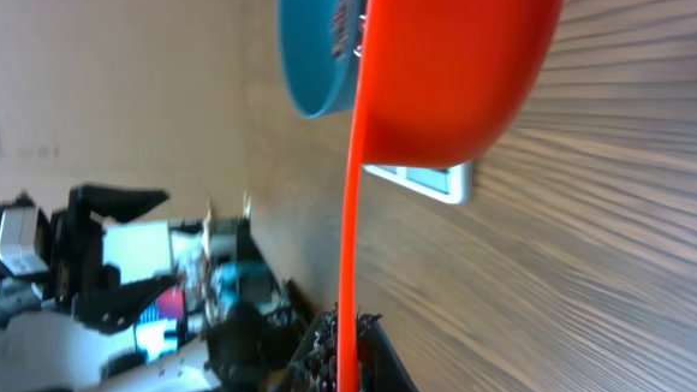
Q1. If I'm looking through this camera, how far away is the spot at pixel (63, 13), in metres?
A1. ~0.806 m

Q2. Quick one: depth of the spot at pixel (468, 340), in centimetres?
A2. ~31.4 cm

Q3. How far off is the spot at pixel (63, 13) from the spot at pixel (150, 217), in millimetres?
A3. ~485 mm

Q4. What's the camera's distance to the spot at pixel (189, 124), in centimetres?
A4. ~98.9 cm

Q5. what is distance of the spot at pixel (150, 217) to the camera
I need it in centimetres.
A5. ~100.7 cm

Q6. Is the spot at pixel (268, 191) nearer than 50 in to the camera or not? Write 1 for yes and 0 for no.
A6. 1

